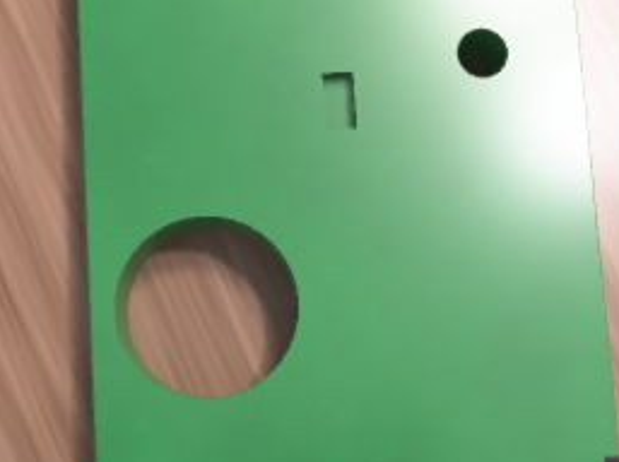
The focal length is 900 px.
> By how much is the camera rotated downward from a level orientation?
81°
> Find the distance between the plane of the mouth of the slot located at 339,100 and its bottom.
4 millimeters
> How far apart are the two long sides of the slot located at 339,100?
7 millimeters
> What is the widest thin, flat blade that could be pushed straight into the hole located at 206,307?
43 millimeters
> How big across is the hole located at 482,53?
13 millimeters
